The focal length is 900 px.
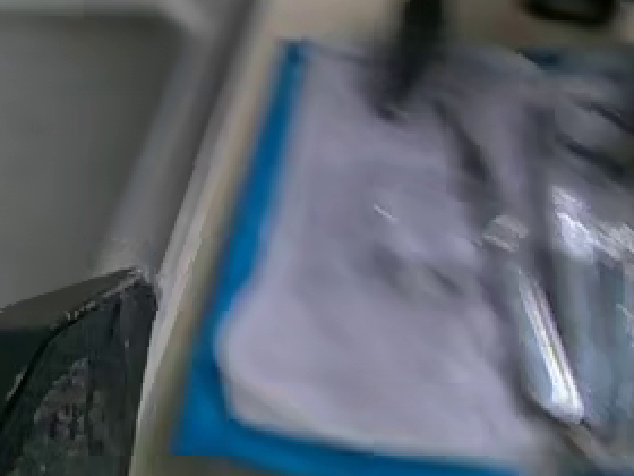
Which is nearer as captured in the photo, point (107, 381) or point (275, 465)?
point (107, 381)

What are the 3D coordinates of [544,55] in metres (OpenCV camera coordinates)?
(0.081, -0.065, 0.310)

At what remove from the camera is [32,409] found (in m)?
0.07

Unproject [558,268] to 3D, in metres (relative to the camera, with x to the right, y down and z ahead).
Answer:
(0.068, 0.009, 0.248)

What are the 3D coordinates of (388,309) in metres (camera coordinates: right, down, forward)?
(0.020, 0.019, 0.244)

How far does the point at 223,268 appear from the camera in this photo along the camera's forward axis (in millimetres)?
252

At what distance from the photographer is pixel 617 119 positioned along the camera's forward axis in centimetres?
28.4

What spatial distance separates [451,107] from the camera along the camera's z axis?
0.964ft

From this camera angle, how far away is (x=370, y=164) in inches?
11.02

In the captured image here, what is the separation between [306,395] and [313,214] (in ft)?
0.20

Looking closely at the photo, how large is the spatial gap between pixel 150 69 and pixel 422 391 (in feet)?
0.53

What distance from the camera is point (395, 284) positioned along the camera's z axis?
24.9 cm

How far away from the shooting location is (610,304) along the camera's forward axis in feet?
0.79

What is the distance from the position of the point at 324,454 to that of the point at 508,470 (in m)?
0.04

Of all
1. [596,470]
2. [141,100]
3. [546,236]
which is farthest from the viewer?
[141,100]

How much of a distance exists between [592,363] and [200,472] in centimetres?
10.3

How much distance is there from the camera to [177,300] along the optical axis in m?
0.25

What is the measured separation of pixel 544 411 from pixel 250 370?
75 mm

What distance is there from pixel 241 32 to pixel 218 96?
2.9cm

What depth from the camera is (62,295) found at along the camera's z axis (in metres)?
0.09

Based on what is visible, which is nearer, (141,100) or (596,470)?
(596,470)

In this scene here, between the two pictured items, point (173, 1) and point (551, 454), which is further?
point (173, 1)

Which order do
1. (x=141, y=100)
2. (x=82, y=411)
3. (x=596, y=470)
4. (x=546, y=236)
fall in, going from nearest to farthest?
1. (x=82, y=411)
2. (x=596, y=470)
3. (x=546, y=236)
4. (x=141, y=100)
